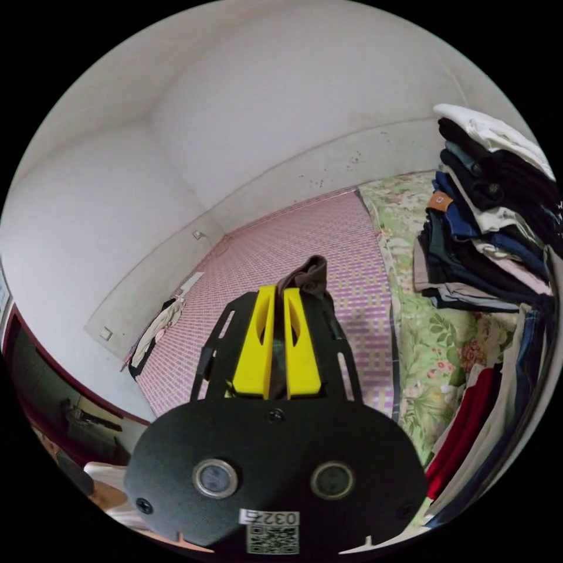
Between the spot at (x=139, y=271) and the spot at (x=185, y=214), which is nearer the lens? The nearer to the camera, of the spot at (x=185, y=214) and the spot at (x=139, y=271), is the spot at (x=139, y=271).
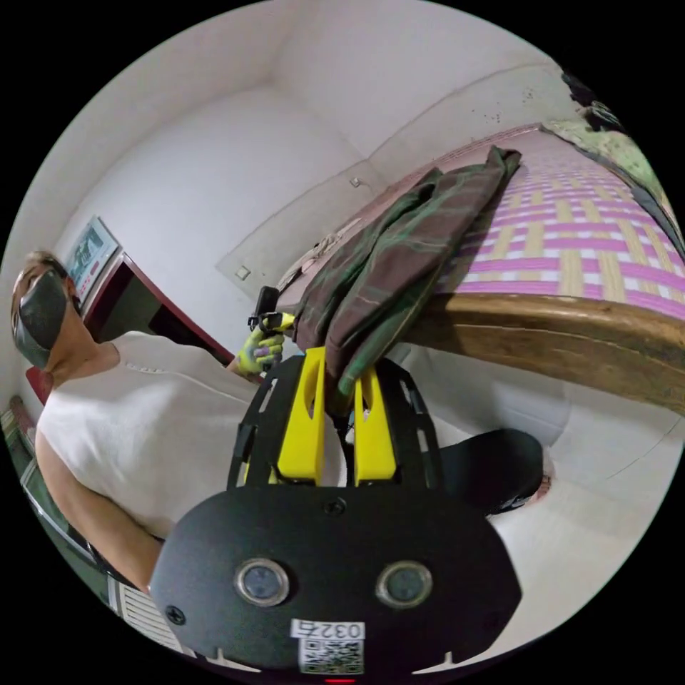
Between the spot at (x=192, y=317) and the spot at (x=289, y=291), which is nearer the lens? The nearer to the camera, of the spot at (x=289, y=291) and the spot at (x=192, y=317), is the spot at (x=289, y=291).
